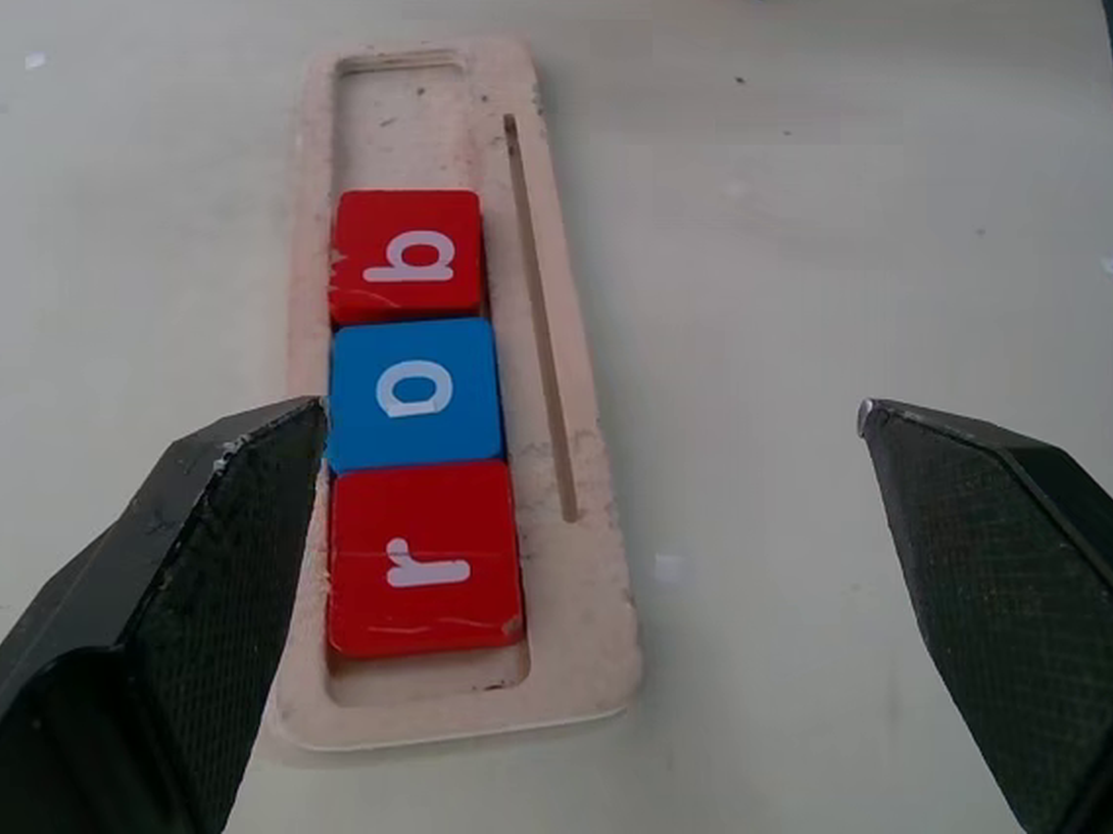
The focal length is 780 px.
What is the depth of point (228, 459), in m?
0.076
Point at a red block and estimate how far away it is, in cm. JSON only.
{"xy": [406, 247], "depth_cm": 16.6}
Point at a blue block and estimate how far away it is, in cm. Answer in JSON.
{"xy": [416, 402], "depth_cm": 14.9}
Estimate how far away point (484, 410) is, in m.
0.148
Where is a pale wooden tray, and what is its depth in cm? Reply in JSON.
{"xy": [430, 114], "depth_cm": 20.1}
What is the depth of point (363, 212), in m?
0.170
